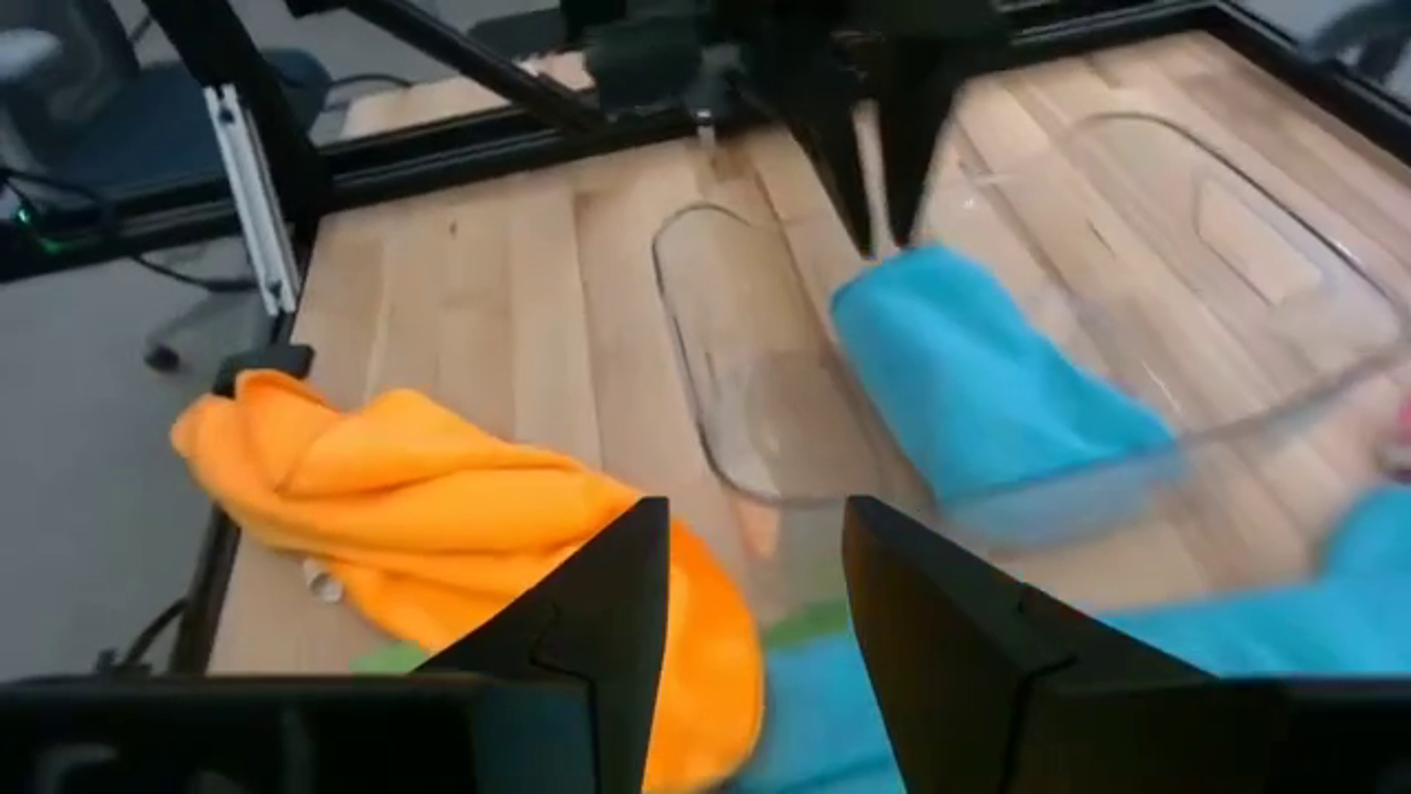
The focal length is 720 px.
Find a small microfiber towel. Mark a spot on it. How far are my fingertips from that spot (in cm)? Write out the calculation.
Where the fingertips would meet: pixel (766, 523), depth ≈ 10.9 cm
Small microfiber towel: pixel (1002, 417), depth ≈ 30.4 cm
Ahead = object depth - fingertip depth = 30.4 - 10.9 = 19.5 cm
Right of the fingertips ≈ 12.0 cm
Down from the fingertips ≈ -1.1 cm
Total distance = sqrt(ahead^2 + right^2 + down^2) = sqrt(19.5^2 + 12.0^2 + (-1.1)^2) = 22.9 cm
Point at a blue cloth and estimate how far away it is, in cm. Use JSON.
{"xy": [1326, 627], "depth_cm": 26.8}
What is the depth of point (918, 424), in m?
0.325
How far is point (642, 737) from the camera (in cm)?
8.2
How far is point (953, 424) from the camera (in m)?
0.310
